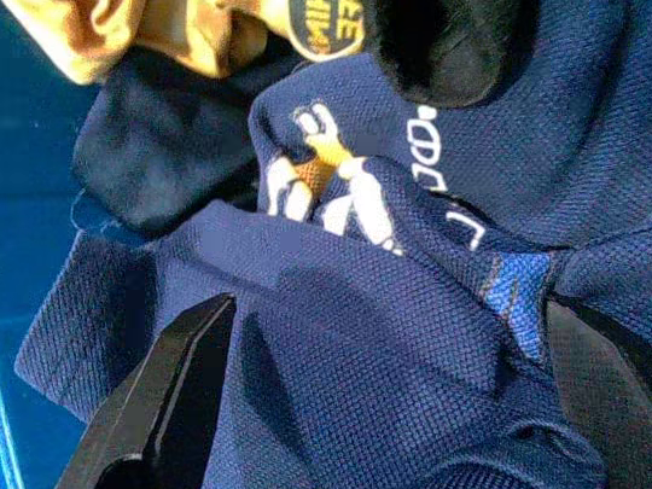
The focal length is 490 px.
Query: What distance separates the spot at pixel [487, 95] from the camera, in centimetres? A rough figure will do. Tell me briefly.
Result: 9cm from the camera.
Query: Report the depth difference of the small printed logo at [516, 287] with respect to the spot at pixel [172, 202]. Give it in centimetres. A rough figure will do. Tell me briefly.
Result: Roughly -5cm.
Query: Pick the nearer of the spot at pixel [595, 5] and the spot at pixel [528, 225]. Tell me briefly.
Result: The spot at pixel [595, 5] is nearer.
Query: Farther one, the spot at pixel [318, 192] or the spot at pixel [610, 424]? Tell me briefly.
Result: That would be the spot at pixel [318, 192].
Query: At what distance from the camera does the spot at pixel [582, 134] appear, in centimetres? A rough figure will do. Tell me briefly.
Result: About 9cm.
